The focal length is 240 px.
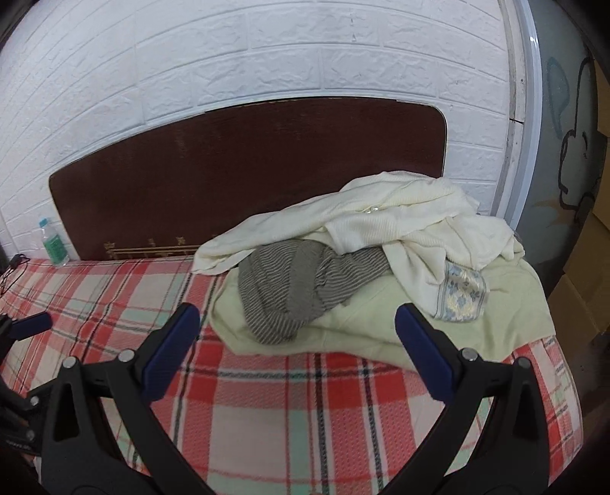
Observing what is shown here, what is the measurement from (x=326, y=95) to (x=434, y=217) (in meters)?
0.213

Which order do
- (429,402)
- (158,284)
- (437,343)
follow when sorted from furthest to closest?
1. (158,284)
2. (429,402)
3. (437,343)

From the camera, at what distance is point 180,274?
365 mm

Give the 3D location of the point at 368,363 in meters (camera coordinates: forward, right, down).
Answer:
(0.222, 0.080, 0.136)

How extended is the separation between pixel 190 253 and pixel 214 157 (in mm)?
189

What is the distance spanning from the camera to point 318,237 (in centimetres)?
25.9

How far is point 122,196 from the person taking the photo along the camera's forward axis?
13.45 inches

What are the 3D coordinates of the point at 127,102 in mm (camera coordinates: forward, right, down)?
(262, -280, -229)

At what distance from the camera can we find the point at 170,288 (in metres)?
0.342

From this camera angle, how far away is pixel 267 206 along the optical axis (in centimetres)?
36.2

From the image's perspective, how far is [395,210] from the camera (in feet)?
0.774

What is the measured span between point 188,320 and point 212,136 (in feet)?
0.969

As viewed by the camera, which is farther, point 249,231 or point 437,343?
point 249,231

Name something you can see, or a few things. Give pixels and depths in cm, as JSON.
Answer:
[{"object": "pale yellow-green garment", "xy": [381, 324], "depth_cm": 19.4}, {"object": "grey striped garment", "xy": [294, 289], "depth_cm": 22.6}]

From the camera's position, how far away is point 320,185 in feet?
1.083

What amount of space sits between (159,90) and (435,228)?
0.421 m

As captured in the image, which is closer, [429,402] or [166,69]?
[429,402]

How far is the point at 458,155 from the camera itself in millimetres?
305
